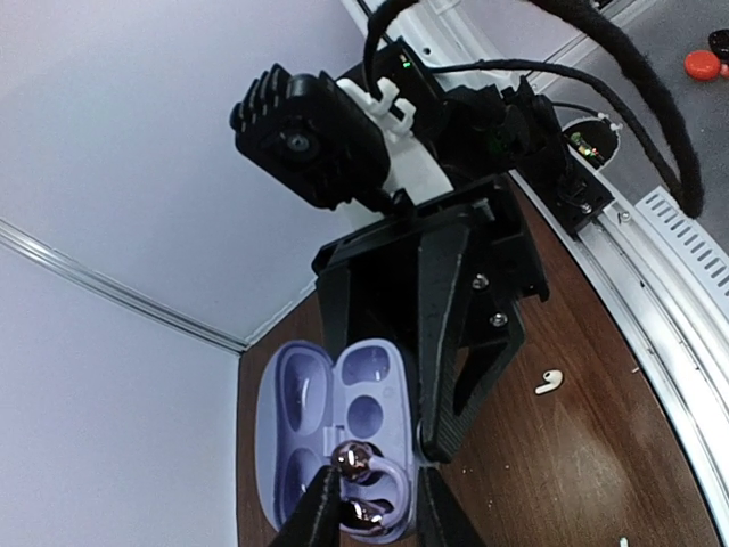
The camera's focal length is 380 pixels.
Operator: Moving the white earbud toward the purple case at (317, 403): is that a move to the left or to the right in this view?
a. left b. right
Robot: a
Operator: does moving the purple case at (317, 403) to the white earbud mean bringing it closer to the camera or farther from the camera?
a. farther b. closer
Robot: a
